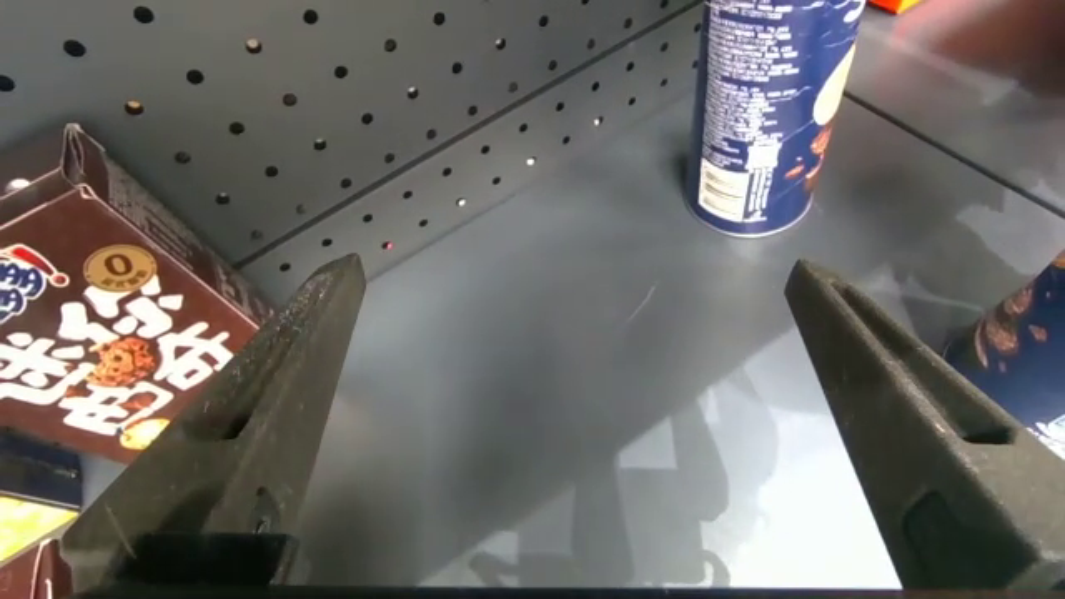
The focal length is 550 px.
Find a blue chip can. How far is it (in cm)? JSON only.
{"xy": [777, 42], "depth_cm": 19.4}
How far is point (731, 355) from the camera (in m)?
0.255
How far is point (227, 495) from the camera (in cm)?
7.0
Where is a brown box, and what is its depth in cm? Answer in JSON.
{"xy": [130, 313], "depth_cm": 19.8}
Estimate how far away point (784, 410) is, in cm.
23.7
